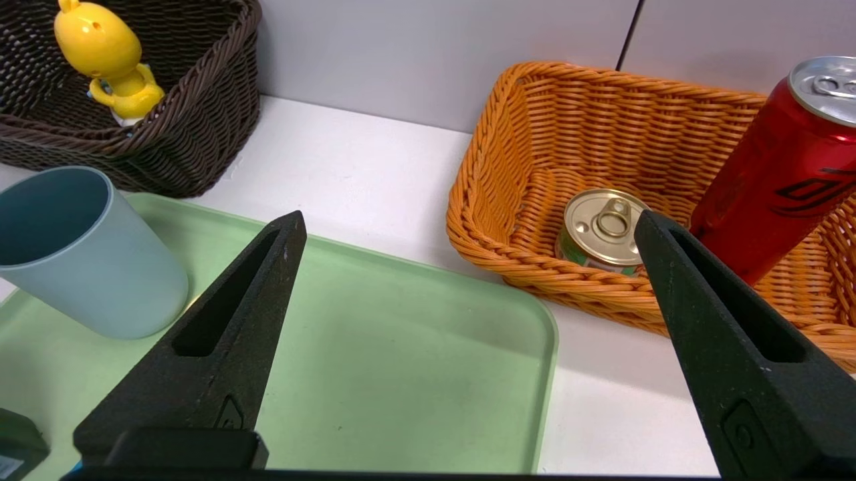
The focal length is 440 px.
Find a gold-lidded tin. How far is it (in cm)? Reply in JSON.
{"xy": [596, 244], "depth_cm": 28.0}
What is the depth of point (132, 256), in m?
0.25
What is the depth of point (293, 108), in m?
0.45
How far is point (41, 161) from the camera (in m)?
0.37
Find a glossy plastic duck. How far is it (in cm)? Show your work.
Location: (99, 44)
Edge pixels: (80, 72), (135, 35)
Apparent size = √((135 − 80)² + (72 − 35)²) = 66 px
Actual size ≈ 5.1 cm
Distance = focal length × actual size ÷ apparent size = 440 × 5.1 ÷ 66 = 34.0 cm
